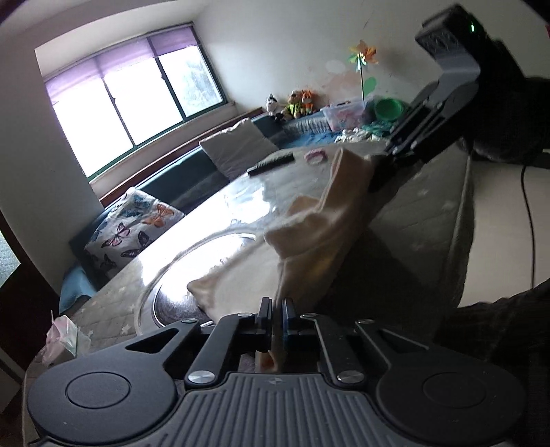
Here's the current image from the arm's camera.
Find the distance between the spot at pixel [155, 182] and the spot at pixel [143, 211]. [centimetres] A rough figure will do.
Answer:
36 centimetres
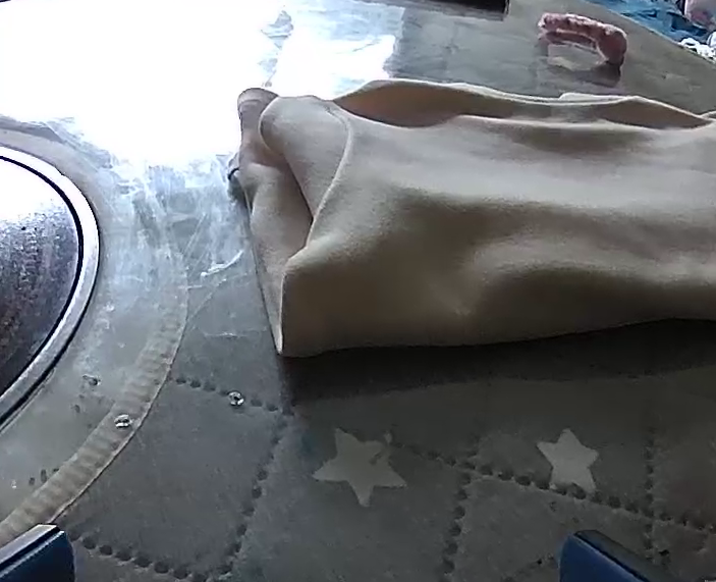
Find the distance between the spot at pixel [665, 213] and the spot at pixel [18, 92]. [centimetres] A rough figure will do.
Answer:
33 centimetres
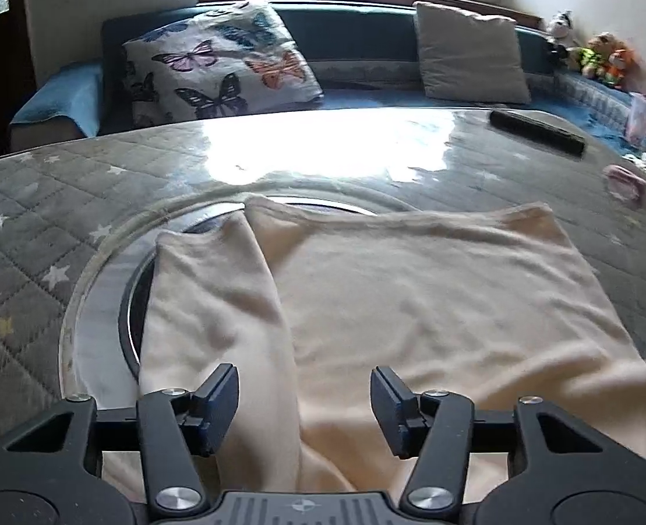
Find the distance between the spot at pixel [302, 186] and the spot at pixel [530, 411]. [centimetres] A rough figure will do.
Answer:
34 centimetres
